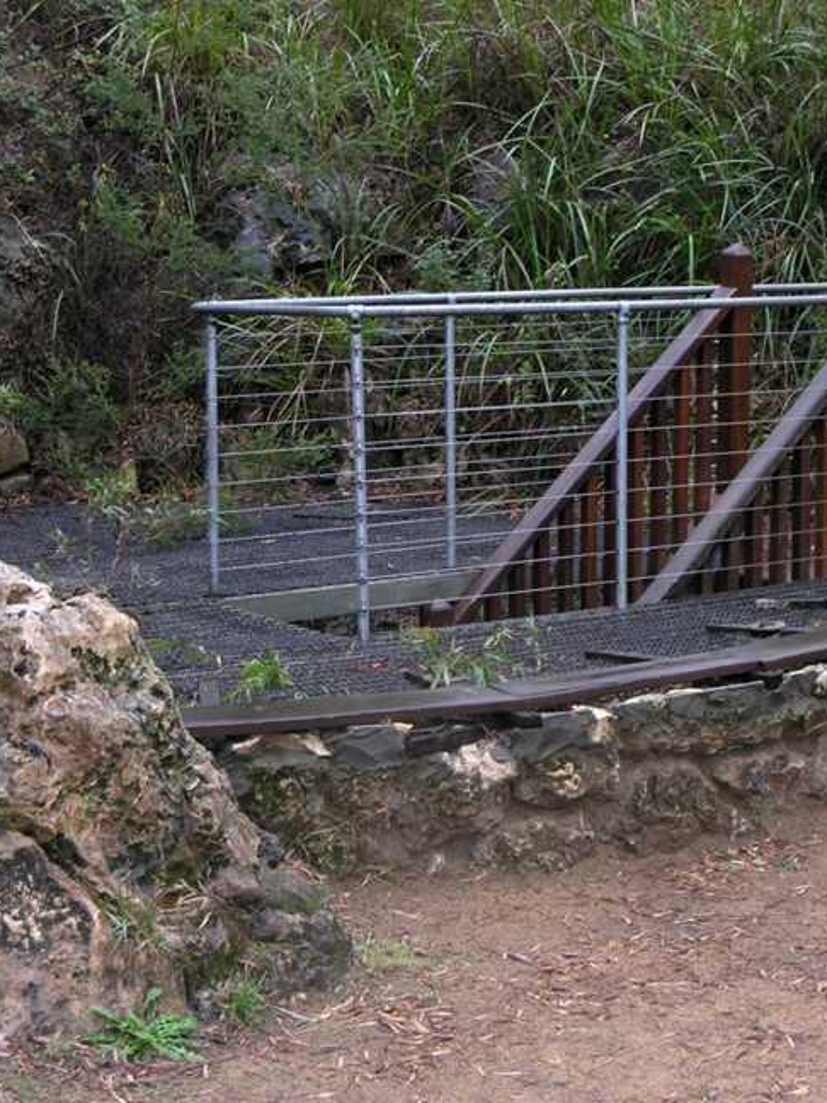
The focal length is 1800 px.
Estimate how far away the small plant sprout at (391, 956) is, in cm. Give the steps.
Opposite edges: (356, 952), (426, 956)
Actual size: about 17.4 cm
Size in the image = sqrt((426 - 356)^2 + (956 - 952)^2) = 70 px
Depth = focal length * actual size / size in the image = 1800 * 17.4 / 70 = 447.4 cm
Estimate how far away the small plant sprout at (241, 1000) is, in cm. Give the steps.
Opposite edges: (243, 974), (243, 1026)
Actual size: about 11.5 cm
Size in the image = 1026 - 974 = 52 px
Depth = focal length * actual size / size in the image = 1800 * 11.5 / 52 = 398.1 cm
